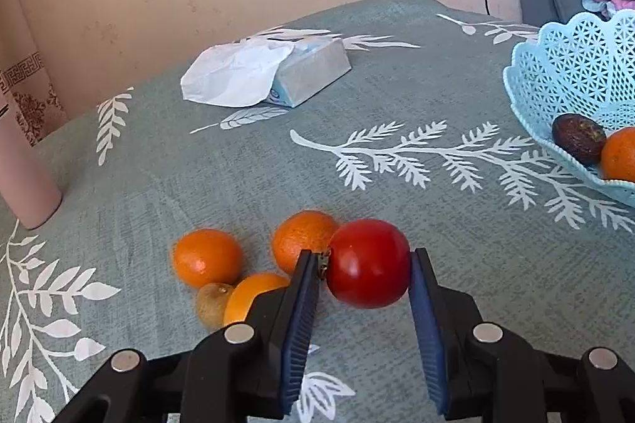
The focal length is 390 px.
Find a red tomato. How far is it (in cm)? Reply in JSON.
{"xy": [368, 270], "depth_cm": 10.8}
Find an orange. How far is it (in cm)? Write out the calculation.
Position in the image: (305, 230)
Opposite edges: (273, 257), (330, 216)
Apparent size = √((330 - 273)² + (257 - 216)²) = 70 px
Physical size ≈ 3.7 cm
Depth = focal length × physical size / apparent size = 390 × 3.7 / 70 = 20.6 cm
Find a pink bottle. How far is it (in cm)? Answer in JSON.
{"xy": [30, 182], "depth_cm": 30.3}
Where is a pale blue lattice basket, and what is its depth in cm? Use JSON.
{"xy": [625, 69], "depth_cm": 25.9}
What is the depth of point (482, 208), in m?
0.217
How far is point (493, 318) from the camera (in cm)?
16.0
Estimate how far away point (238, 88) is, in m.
0.359
